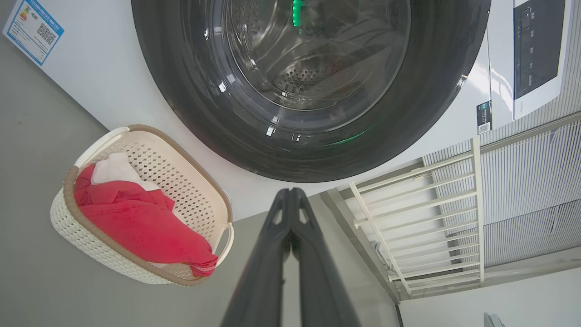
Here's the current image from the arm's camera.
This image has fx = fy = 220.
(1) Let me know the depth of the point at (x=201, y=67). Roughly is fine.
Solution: Around 37 cm.
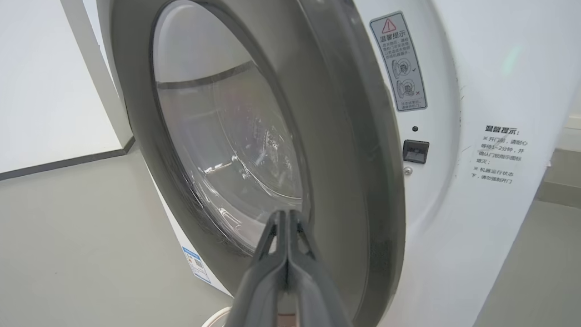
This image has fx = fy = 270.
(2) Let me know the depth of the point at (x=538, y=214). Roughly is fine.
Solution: Around 79 cm.
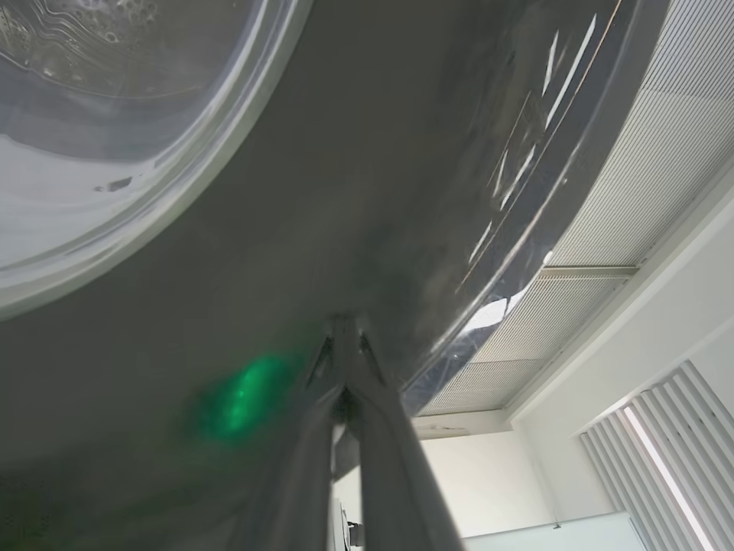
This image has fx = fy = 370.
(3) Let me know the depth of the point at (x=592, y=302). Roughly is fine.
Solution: Around 216 cm.
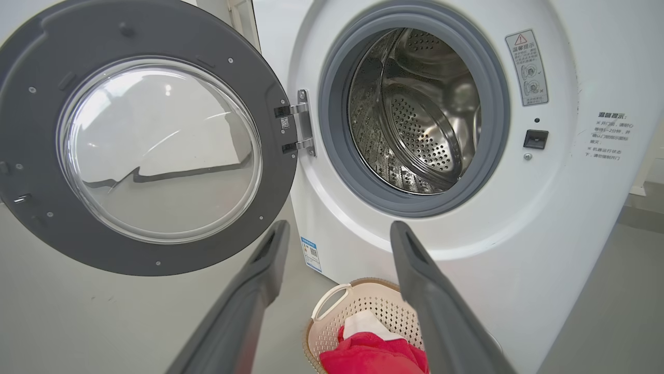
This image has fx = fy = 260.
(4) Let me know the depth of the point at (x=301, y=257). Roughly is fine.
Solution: Around 87 cm.
